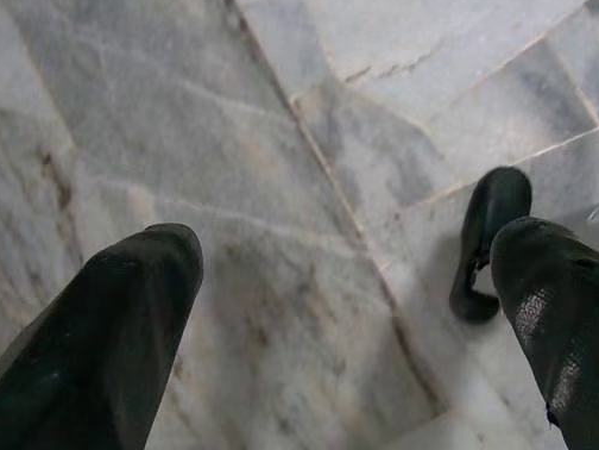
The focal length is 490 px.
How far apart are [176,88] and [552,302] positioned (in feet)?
2.210

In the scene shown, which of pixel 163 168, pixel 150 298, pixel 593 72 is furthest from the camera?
pixel 163 168

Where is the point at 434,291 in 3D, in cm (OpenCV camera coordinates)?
(17.5, 8.6, 61.6)

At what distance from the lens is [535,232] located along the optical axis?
0.091 meters

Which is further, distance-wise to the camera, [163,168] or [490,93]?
[163,168]

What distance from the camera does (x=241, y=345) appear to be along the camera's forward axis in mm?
685

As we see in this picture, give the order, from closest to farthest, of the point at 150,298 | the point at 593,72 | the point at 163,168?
the point at 150,298 < the point at 593,72 < the point at 163,168

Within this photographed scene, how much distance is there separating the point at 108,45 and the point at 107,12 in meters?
0.048

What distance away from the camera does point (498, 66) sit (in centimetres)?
57.8

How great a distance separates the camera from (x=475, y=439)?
2.019 feet

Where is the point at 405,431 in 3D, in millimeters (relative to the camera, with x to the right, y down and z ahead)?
(143, 277, 638)

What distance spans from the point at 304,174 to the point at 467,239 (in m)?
0.227

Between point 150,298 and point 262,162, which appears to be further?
point 262,162

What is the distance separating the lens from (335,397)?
65.8cm

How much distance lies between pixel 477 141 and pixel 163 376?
1.893 feet

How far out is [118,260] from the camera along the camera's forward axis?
77 mm

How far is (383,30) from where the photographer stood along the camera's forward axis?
607mm

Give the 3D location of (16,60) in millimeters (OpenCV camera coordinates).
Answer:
(-437, -254, 751)

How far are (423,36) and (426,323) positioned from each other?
0.368 meters

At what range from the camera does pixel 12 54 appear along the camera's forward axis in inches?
29.63

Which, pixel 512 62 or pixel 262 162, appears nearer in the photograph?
pixel 512 62

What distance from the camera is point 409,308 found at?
625 mm

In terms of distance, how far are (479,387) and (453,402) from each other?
4.0 centimetres
